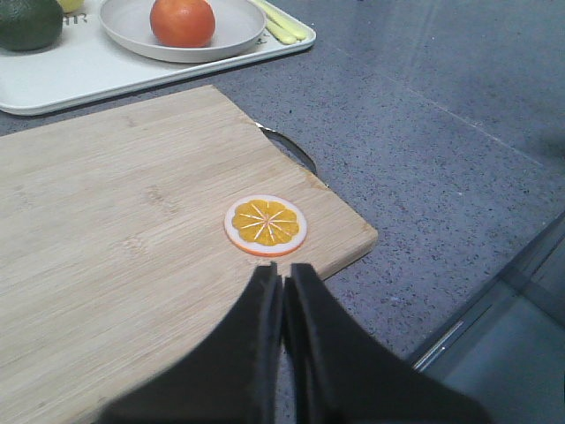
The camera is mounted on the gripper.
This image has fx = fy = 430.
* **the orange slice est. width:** 0.057 metres
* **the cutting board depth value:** 0.287 metres
